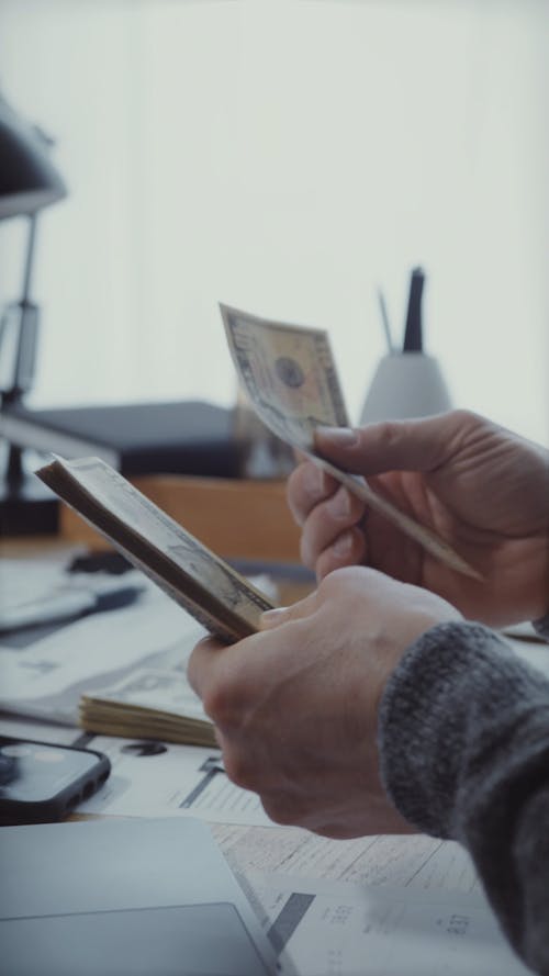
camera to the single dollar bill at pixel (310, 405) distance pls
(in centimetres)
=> 67.6 centimetres.
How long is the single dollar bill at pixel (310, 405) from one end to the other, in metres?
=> 0.145 metres.
